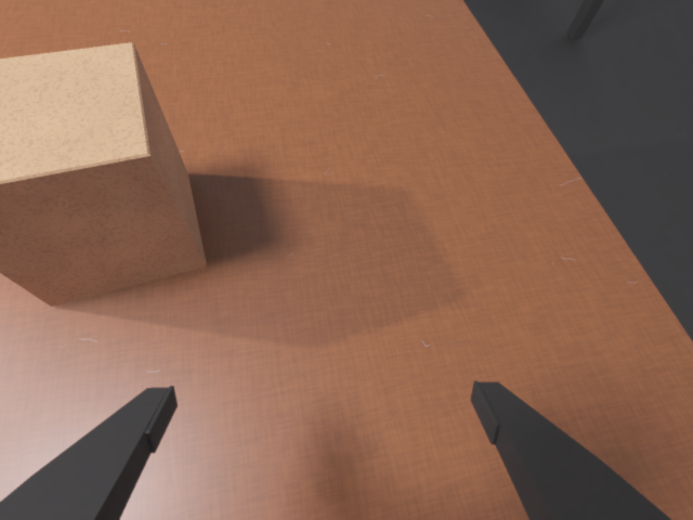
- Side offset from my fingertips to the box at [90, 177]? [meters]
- The side offset from the fingertips to the box at [90, 177] works out to 0.092 m left.
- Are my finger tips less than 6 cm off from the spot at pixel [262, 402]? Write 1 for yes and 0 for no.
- 0
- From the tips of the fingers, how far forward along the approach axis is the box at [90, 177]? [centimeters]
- The forward offset of the box at [90, 177] from the gripper's fingertips along the tool axis is 6.7 cm.
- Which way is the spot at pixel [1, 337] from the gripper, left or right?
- To grasp the spot at pixel [1, 337], the jaws have to slide left.
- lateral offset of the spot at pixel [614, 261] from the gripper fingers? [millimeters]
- The left/right gap between the gripper fingers and the spot at pixel [614, 261] measures 190 mm right.
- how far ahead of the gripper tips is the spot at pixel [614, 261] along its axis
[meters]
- The forward distance from the fingertips along the tool axis to the spot at pixel [614, 261] is 0.134 m.
